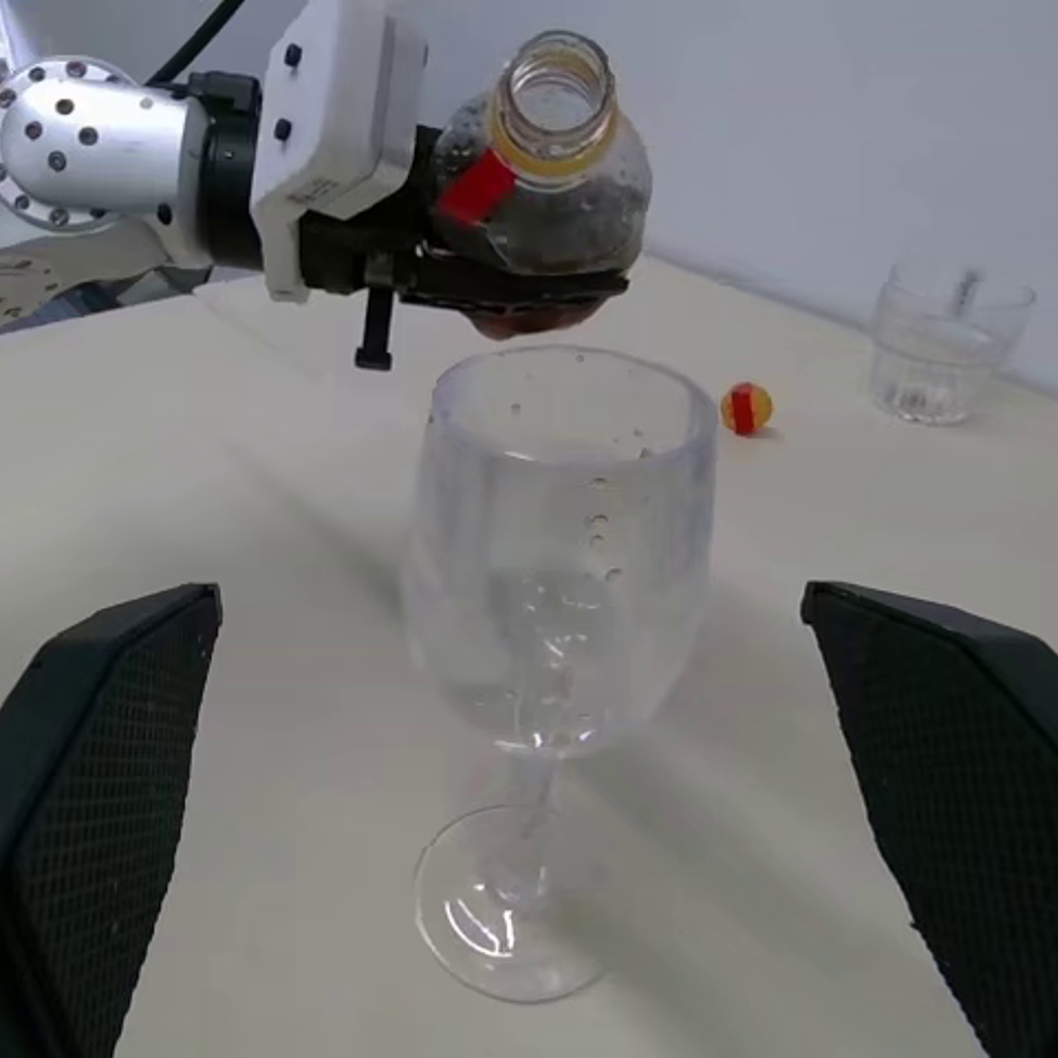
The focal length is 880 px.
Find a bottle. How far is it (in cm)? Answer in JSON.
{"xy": [541, 170], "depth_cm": 22.3}
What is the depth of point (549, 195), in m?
0.235
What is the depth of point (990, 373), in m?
0.511
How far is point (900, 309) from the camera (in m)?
0.521
